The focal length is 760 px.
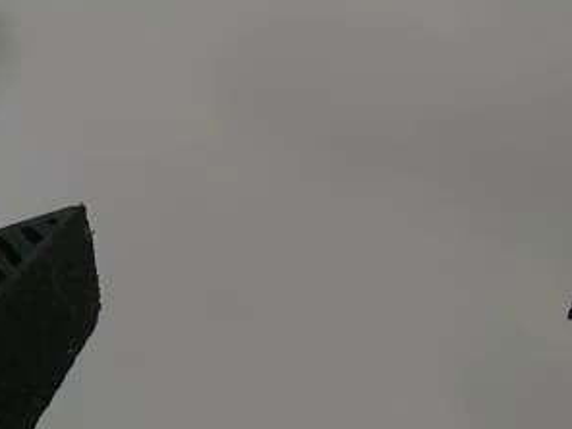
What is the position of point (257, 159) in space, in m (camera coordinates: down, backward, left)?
(-0.017, -0.235, 0.008)

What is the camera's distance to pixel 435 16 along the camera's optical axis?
0.235 m

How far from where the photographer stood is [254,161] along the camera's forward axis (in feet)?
0.771

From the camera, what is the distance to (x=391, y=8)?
0.789 feet

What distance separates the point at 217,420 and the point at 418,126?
0.102 meters

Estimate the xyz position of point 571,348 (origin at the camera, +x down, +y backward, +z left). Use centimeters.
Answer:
(3.6, -19.2, -7.5)

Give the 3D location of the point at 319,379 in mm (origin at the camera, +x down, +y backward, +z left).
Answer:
(45, -207, -9)

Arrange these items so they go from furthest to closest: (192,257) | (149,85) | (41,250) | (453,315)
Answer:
(149,85)
(192,257)
(453,315)
(41,250)

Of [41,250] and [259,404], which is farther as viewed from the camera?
[259,404]

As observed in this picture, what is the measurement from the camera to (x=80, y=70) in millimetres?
264

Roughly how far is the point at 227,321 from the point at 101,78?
96 mm

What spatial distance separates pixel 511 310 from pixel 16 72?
0.183m

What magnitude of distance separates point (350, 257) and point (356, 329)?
0.068ft

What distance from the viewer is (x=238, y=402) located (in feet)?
0.693

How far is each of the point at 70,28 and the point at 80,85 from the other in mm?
24

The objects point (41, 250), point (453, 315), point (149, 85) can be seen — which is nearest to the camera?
point (41, 250)

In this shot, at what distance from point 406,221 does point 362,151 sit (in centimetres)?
2.6

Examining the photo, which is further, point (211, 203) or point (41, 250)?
point (211, 203)

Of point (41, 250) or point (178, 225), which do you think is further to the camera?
point (178, 225)

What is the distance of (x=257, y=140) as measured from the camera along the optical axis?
0.777ft

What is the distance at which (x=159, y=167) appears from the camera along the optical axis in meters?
0.243

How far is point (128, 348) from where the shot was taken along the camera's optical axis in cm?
22.5

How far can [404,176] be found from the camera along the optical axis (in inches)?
8.68
